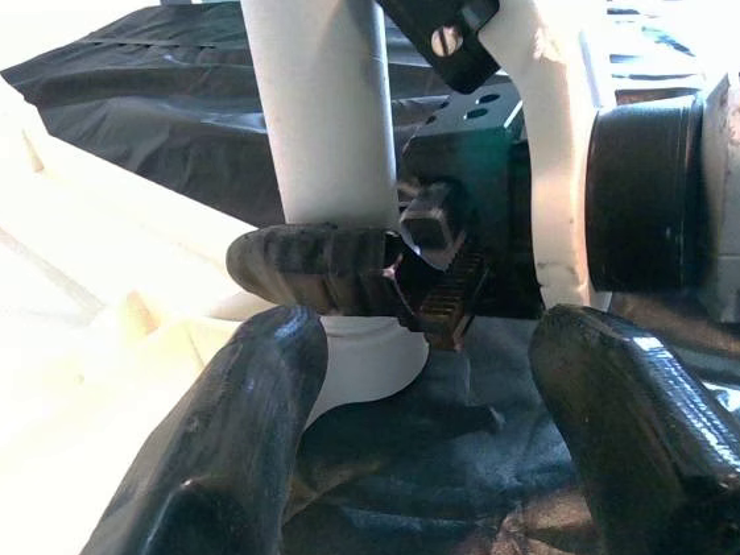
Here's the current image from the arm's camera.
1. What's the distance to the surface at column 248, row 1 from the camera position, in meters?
0.127 m
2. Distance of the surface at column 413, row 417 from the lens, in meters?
0.167 m
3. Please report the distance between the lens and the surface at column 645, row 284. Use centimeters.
10.2 cm
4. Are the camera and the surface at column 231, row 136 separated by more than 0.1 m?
yes
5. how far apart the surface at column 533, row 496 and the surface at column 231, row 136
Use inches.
9.9 in
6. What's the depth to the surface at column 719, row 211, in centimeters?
8.8 cm
